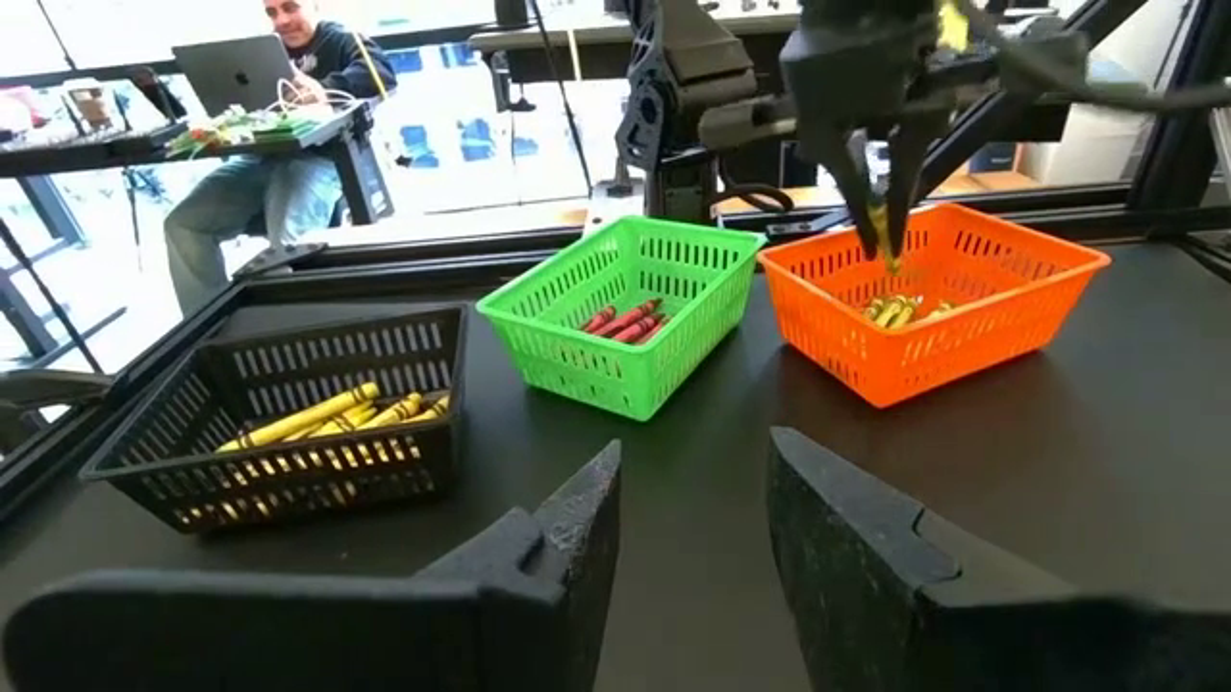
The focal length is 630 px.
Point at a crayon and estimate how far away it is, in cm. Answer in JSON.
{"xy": [335, 404], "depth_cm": 34.5}
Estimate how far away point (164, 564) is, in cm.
27.9
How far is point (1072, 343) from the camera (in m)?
0.361
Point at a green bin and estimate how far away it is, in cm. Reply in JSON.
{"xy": [681, 262], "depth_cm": 42.5}
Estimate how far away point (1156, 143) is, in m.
0.441
